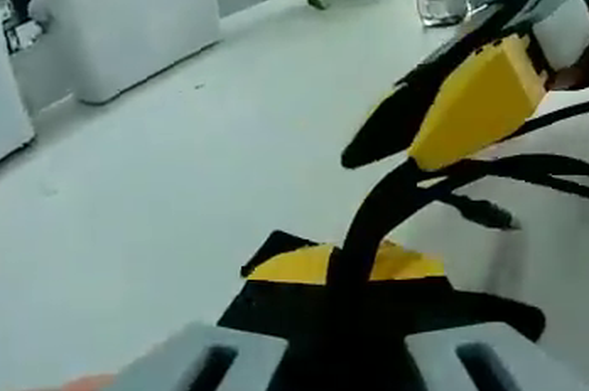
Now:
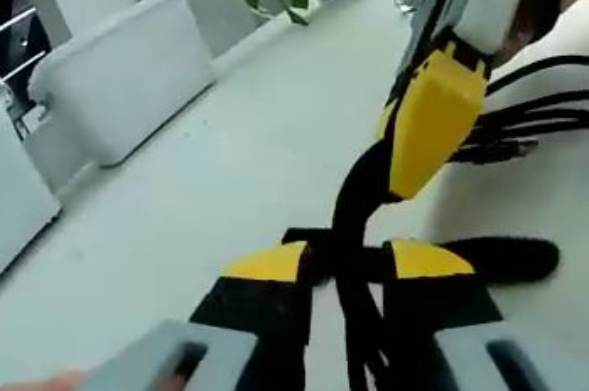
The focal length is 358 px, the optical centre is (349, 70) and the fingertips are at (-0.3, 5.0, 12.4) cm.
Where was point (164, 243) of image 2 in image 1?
[135, 204]
